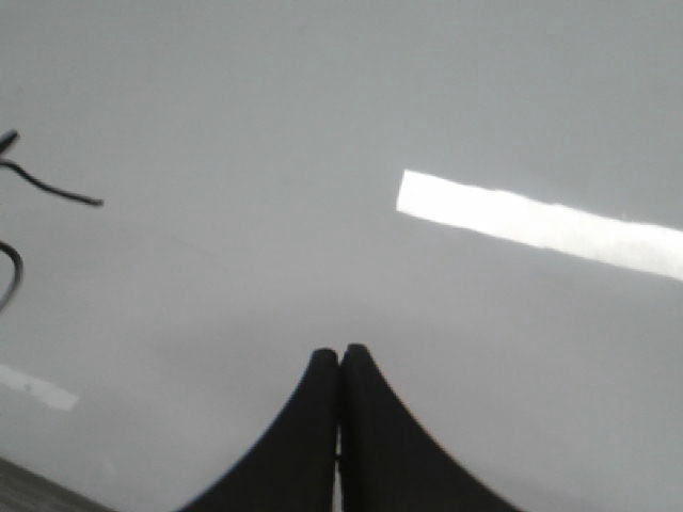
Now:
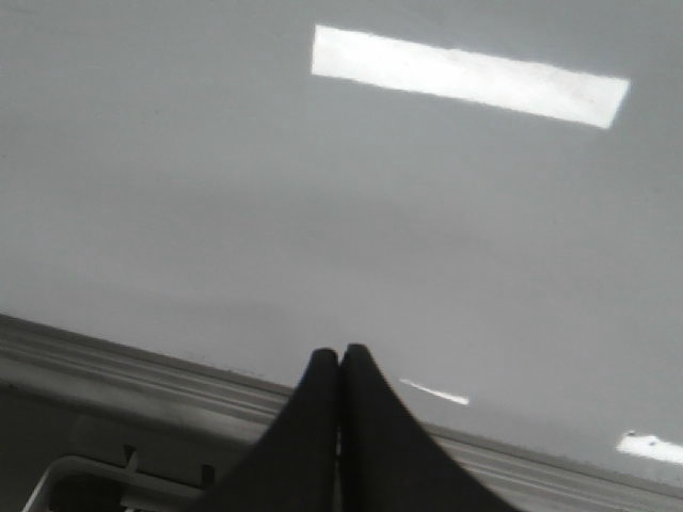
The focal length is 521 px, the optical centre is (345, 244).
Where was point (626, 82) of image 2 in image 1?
out of view
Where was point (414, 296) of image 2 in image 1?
out of view
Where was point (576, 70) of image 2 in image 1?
out of view
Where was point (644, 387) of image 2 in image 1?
out of view
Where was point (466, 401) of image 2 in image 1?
out of view
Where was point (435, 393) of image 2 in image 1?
out of view
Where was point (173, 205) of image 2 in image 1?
hidden
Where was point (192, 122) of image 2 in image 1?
hidden
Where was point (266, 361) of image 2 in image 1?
out of view
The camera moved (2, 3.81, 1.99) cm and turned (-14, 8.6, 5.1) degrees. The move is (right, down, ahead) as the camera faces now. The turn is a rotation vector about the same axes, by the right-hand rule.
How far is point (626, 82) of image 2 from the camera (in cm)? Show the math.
In image 1: out of view, so can't triangulate
Depth by eye ~ 17.6 cm
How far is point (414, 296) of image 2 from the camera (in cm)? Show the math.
In image 1: out of view, so can't triangulate
Depth by eye ~ 17.6 cm
